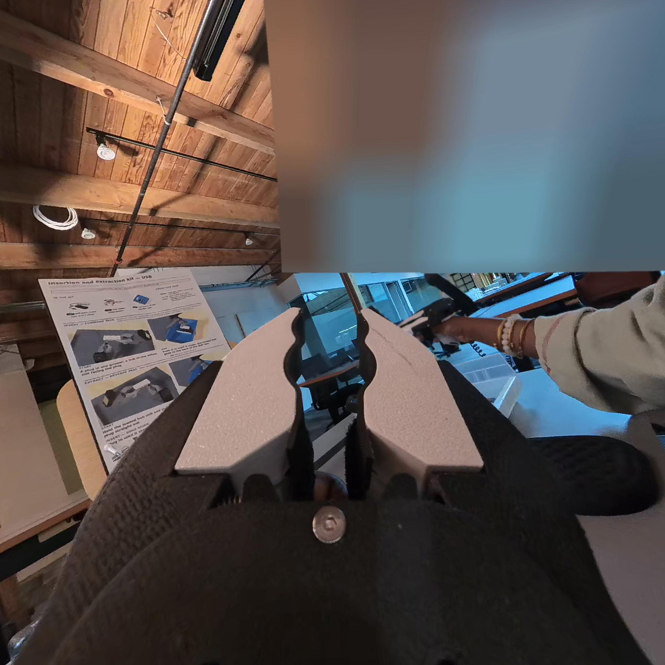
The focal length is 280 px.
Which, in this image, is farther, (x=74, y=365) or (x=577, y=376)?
(x=74, y=365)

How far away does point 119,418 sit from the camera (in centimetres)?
48.4

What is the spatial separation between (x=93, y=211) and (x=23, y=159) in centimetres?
80.7

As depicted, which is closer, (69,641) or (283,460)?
(69,641)

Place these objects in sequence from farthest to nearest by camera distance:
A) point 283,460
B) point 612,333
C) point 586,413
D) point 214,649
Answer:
point 586,413 > point 612,333 > point 283,460 > point 214,649

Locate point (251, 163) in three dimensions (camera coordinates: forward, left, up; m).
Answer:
(3.464, 1.000, 2.092)

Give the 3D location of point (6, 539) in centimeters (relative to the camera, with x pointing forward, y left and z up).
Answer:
(109.7, 128.2, -81.4)

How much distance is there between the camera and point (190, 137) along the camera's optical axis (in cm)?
278.7

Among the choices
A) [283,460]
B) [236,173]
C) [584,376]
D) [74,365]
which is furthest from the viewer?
[236,173]

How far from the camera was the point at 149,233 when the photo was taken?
12.755 feet

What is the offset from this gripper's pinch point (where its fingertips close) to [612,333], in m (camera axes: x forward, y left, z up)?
(0.201, -0.347, -0.011)

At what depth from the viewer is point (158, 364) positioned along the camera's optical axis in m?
0.568

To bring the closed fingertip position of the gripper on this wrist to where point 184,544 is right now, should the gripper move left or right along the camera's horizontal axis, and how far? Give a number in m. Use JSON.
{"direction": "left", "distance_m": 0.024}

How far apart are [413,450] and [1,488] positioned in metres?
7.478

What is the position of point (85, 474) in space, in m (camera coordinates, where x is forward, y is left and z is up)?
(0.428, 0.379, -0.218)

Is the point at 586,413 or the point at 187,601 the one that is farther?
the point at 586,413

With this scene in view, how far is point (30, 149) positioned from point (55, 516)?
288.0cm

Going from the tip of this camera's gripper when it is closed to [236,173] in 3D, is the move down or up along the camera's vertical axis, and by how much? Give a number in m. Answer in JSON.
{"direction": "up", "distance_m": 1.986}

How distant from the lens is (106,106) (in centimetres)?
224.4

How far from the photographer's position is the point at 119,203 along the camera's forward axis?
286.8 cm

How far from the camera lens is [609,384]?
0.363m

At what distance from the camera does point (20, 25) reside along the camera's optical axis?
1.630 metres

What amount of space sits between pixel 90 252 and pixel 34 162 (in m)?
1.399

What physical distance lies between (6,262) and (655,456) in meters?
4.872

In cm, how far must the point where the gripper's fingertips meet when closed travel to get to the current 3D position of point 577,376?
41.9

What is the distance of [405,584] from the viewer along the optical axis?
0.043 m

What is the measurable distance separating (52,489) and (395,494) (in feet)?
24.762
